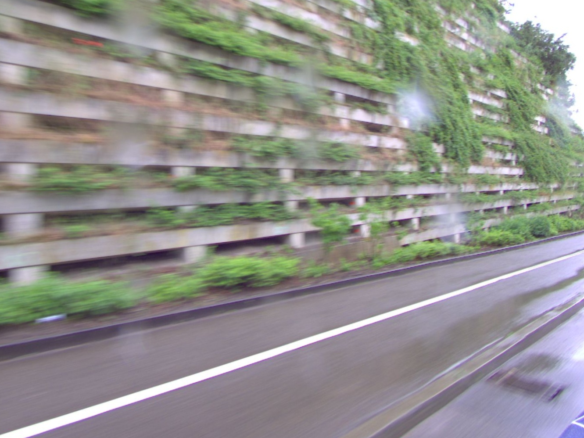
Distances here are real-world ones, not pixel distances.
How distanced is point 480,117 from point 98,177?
51.5ft

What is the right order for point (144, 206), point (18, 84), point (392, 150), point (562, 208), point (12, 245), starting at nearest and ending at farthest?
point (12, 245)
point (18, 84)
point (144, 206)
point (392, 150)
point (562, 208)

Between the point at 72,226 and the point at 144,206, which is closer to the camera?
the point at 72,226

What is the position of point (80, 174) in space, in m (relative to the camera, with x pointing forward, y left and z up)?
(5.26, 2.70, 0.55)

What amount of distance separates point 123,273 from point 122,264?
0.84 feet

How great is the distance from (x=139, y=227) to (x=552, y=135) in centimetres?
2507

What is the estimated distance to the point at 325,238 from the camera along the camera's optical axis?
7309 mm

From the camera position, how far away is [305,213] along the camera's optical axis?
8514 mm

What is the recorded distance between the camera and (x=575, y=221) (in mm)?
20057

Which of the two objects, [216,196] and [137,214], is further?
[216,196]

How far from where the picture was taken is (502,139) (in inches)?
721

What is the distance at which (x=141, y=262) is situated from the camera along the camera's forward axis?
19.8ft

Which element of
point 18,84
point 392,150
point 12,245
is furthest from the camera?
point 392,150

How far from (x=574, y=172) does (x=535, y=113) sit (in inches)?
226

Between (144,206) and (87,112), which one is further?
(144,206)

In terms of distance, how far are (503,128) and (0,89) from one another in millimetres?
17577

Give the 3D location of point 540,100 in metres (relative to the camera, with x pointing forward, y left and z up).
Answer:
(24.57, -12.88, 6.02)

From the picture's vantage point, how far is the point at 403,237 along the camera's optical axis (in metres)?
11.1

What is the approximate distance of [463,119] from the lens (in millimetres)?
14755

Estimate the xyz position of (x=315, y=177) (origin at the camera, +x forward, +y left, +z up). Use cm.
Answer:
(911, -46, 84)

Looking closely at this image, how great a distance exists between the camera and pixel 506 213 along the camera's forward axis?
16.7 metres

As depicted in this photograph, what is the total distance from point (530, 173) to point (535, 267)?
447 inches

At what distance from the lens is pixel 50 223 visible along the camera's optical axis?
5083 mm
